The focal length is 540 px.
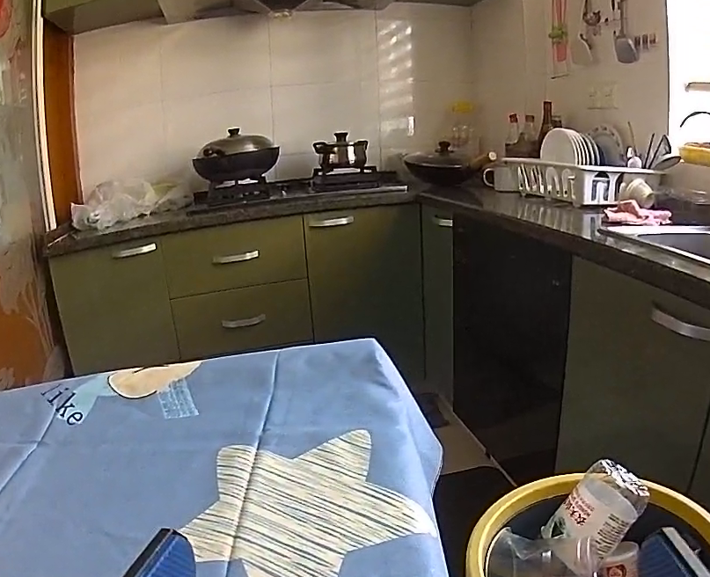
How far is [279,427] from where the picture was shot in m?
0.505

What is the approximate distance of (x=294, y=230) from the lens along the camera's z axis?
1741 mm

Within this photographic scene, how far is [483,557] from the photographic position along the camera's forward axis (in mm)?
376

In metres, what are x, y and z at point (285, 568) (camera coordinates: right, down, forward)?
(-0.050, 0.181, 0.321)

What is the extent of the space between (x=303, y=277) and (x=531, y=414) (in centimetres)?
88.4

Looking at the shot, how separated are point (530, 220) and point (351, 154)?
3.142 feet

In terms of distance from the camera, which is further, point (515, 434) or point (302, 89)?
point (302, 89)

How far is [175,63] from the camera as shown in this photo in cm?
198.9

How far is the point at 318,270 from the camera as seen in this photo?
1784 millimetres

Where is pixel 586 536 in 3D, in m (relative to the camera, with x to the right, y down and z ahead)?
(0.193, 0.204, 0.389)

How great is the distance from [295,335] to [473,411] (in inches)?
25.36

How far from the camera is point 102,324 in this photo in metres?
1.663

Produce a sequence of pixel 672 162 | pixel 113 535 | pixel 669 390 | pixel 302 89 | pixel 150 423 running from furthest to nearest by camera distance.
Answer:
pixel 302 89 → pixel 672 162 → pixel 669 390 → pixel 150 423 → pixel 113 535

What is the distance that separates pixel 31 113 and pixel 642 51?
6.348 ft

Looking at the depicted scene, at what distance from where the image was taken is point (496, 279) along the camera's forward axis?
4.336 ft

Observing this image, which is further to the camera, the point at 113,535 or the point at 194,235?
the point at 194,235

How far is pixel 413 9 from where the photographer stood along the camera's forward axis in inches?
84.02

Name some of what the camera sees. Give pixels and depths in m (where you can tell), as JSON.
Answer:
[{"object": "clear cup", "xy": [532, 566]}, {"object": "dish rack", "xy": [563, 179], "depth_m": 1.365}, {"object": "small white container", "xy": [620, 575], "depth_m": 0.396}, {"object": "clear plastic bottle", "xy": [594, 514]}, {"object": "table", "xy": [114, 514], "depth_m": 0.386}]
